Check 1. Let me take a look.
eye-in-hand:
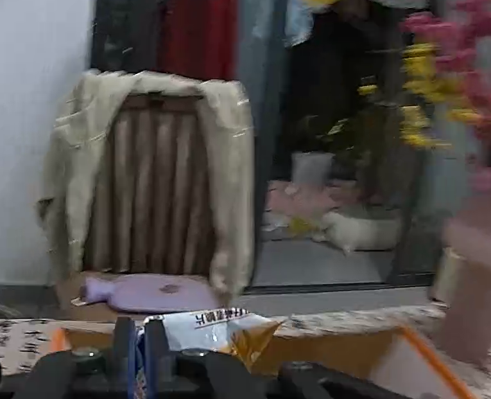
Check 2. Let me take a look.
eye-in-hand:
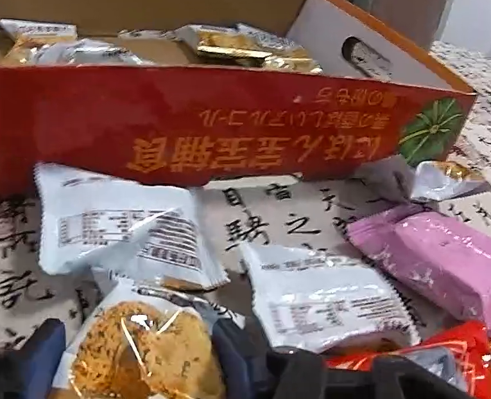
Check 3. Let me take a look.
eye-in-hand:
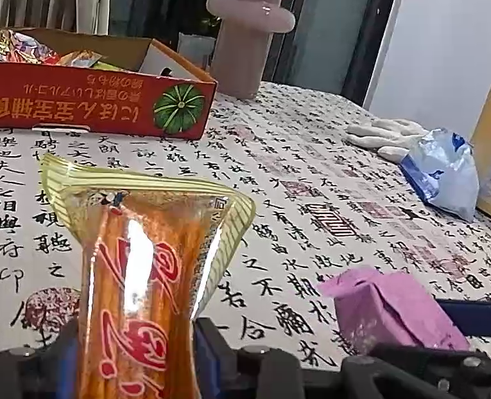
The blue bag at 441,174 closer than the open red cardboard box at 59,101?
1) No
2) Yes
1
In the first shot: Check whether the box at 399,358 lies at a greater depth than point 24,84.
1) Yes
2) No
2
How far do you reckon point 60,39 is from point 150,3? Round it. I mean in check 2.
0.1 meters
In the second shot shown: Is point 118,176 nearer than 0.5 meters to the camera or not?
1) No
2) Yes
2
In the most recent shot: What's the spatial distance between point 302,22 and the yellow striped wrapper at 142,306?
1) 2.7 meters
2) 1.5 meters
1
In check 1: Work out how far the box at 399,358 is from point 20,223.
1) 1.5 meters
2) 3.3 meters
1
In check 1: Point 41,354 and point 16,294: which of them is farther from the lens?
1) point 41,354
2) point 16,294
2
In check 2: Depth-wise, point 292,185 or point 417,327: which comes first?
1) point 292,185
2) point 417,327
2
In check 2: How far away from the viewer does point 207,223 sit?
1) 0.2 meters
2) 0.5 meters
1
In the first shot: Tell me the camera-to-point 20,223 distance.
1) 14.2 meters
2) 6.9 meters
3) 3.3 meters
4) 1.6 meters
4
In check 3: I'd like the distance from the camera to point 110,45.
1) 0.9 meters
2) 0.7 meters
2
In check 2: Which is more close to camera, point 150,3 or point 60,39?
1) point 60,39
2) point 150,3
1
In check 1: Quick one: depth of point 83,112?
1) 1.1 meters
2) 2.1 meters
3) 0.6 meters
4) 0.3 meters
1
